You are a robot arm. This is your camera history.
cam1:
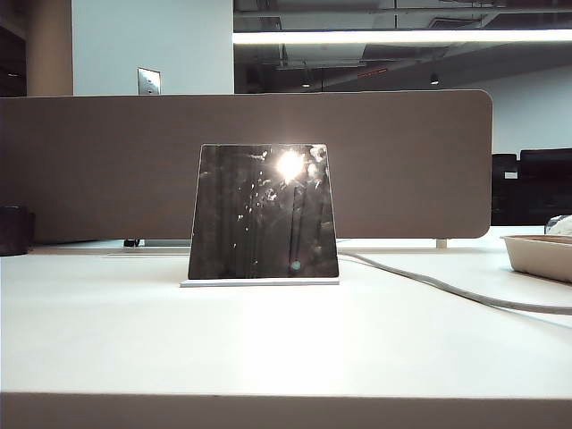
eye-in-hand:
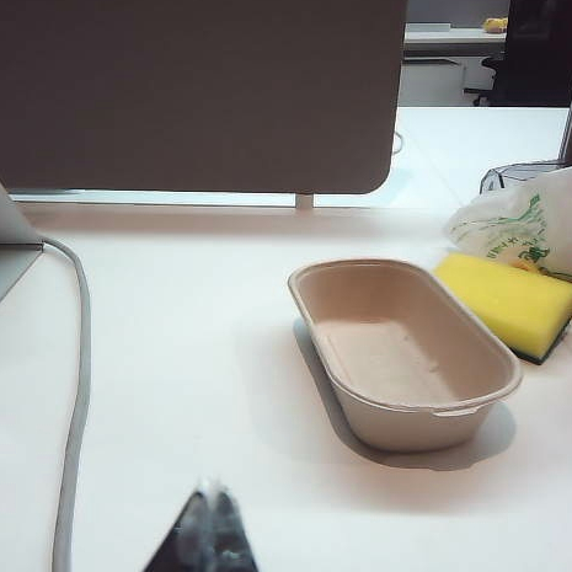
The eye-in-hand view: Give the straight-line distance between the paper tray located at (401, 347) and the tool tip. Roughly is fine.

34 centimeters

